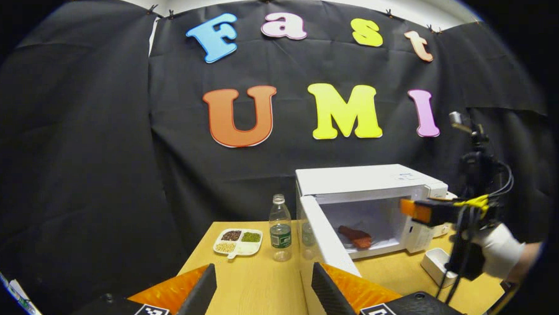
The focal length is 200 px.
What distance separates the bottle at (x=280, y=228) from the camera in centimeters? Roughly is fine. The estimated depth of the bottle at (x=280, y=228) from the camera is 48 cm.
At what distance from the camera does the door at (x=323, y=243) appear in centimeters? Roughly is fine. The camera's distance to the door at (x=323, y=243) comes out to 23 cm.
what is distance of the divided dish at (x=238, y=242) to the camera
I need it in centimeters. Roughly is fine. In this image, the depth of the divided dish at (x=238, y=242) is roughly 57 cm.
